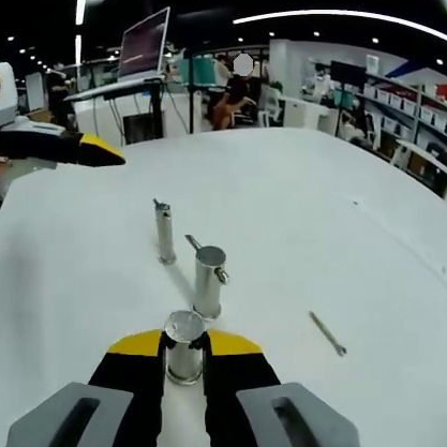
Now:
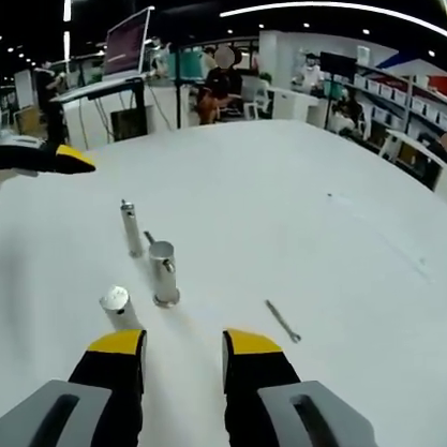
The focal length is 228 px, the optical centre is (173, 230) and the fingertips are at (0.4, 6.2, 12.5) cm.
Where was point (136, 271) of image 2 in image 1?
[167, 279]
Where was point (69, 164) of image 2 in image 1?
[94, 155]
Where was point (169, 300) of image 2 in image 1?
[209, 314]
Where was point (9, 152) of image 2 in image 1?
[25, 139]
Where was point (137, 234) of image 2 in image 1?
[171, 238]
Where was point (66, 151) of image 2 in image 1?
[92, 140]
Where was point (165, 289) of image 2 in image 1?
[206, 301]
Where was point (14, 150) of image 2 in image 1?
[31, 137]
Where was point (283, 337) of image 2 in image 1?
[328, 350]
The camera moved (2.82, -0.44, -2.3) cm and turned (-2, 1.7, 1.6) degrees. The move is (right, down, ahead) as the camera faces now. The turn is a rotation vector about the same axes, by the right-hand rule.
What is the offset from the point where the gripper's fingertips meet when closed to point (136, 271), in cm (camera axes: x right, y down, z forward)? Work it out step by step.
In image 1: (167, 279)
Lens distortion: small
Without the rotation = (167, 279) rotated by (2, -1.7, -1.6) degrees = (162, 271)
Shift in x = 162 - 136 = 26 px
Pixels from centre = 162 - 173 = -11 px
Depth = (focal length * move right - pixels from centre * move ahead) / shift = (228 * 2.82 - (-11) * (-2.3)) / 26 = (642.96 - 25.3) / 26 = 617.66 / 26 = 23.8 cm
Right of the camera = (x - centre x) * depth / focal length = (136 - 173) * 23.8 / 228 = -3.9 cm
Down from the camera = (y - centre y) * depth / focal length = (271 - 230) * 23.8 / 228 = 4.3 cm
Offset = (right, down, depth) - fingertips = (-3.9, 4.3, 23.8) - (0.4, 6.2, 12.5) = (-4.3, -1.9, 11.3) cm
Between the fingers? no
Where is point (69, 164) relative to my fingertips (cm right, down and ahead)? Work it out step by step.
In image 1: (94, 155)
Lens distortion: too large to triangulate
Estimated depth: about 21.2 cm
Right of the camera: about -10.8 cm
Down from the camera: about -6.9 cm
Offset = (right, down, depth) - fingertips = (-10.8, -6.9, 21.2) - (0.4, 6.2, 12.5) = (-11.2, -13.1, 8.7) cm
Between the fingers? no
